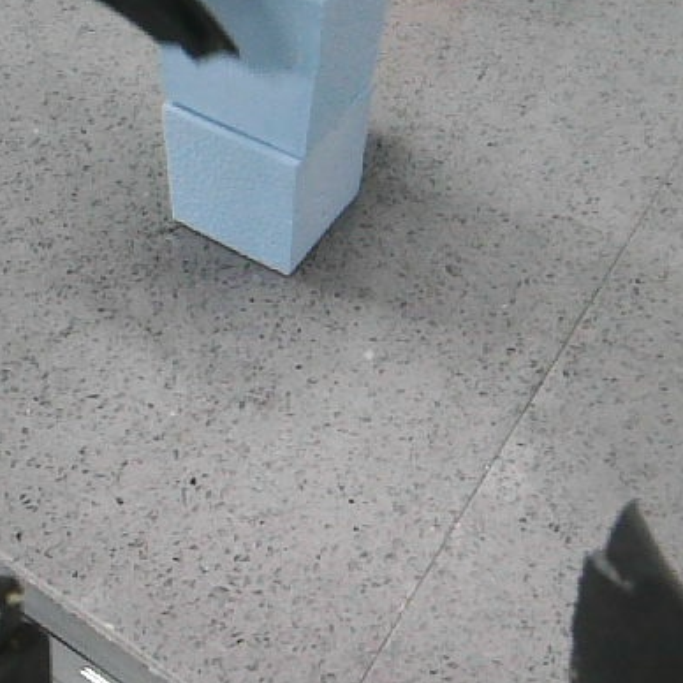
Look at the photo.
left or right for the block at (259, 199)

left

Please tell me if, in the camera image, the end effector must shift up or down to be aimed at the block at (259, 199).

up

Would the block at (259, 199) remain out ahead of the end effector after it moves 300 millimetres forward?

No

